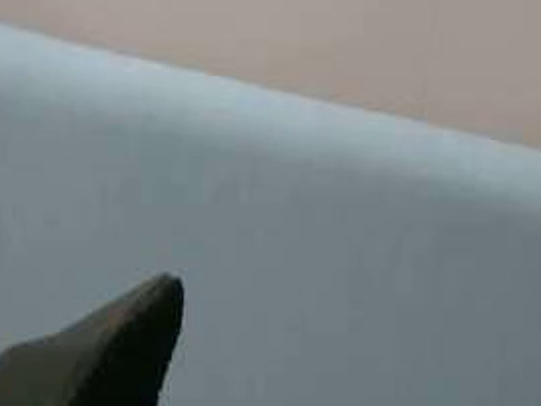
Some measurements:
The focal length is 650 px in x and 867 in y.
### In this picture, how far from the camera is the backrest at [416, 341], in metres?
About 0.350 m.

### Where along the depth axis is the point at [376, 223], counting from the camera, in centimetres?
Close to 34.5 cm.

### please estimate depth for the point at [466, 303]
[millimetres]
It's roughly 341 mm from the lens.

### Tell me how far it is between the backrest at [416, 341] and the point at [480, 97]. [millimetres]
Looks like 194 mm.

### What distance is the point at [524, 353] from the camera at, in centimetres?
It's roughly 33.9 cm from the lens.

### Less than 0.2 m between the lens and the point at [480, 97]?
no

